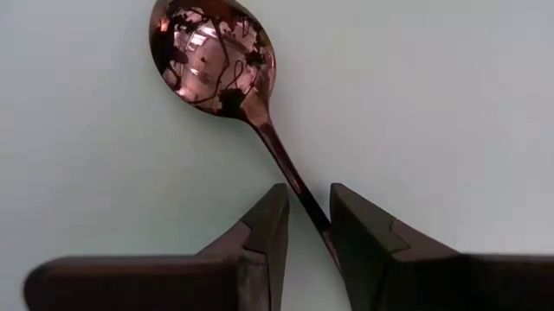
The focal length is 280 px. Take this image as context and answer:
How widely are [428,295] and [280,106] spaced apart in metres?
0.074

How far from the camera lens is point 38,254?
0.280 feet

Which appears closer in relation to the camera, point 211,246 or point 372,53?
point 211,246

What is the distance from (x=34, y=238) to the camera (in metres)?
0.085

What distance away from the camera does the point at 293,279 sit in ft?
0.336

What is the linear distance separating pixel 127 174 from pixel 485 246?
0.147 metres

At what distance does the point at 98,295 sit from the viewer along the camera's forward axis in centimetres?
3.7

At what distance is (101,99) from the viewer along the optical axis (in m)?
0.091

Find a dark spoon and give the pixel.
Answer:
(216, 60)

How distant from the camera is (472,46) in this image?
0.409 feet

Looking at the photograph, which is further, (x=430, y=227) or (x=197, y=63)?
(x=430, y=227)

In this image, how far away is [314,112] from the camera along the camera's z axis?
0.107m

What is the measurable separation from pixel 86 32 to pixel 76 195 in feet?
0.174

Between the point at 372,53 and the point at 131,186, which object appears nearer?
the point at 131,186

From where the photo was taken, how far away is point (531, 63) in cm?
13.2

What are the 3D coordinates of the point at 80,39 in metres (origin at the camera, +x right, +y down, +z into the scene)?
(-0.064, -0.037, 0.090)

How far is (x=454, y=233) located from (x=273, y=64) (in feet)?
0.336

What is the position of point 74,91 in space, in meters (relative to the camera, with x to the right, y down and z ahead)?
(-0.065, -0.020, 0.089)
